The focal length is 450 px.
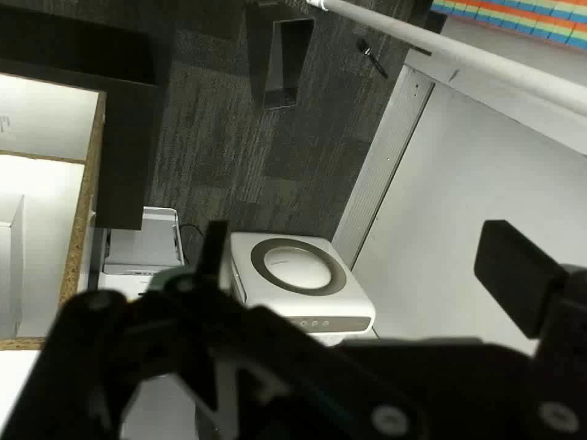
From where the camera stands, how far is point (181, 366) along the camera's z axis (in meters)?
0.115

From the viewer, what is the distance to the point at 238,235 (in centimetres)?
156.9

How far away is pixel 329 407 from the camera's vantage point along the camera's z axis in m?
0.072

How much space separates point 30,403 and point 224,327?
0.119 ft

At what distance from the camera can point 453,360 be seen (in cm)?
9.3

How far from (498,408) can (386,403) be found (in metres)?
0.024

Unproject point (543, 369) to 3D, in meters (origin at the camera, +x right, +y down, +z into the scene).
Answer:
(0.044, 0.027, 0.081)

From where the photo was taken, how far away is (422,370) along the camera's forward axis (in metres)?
0.090

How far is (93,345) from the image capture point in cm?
8.9

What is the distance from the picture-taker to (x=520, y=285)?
13.7 centimetres

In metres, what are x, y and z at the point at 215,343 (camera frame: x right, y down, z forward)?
(-0.017, 0.027, 0.097)

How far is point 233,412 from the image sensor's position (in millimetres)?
100

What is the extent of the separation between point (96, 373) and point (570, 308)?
0.335 feet

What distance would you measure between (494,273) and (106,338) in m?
0.123

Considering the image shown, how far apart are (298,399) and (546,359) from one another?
1.85 inches

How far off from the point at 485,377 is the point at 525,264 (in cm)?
5.9

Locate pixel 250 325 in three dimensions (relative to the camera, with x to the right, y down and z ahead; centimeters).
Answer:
(-0.9, 2.1, 9.1)

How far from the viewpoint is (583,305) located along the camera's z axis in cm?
11.1
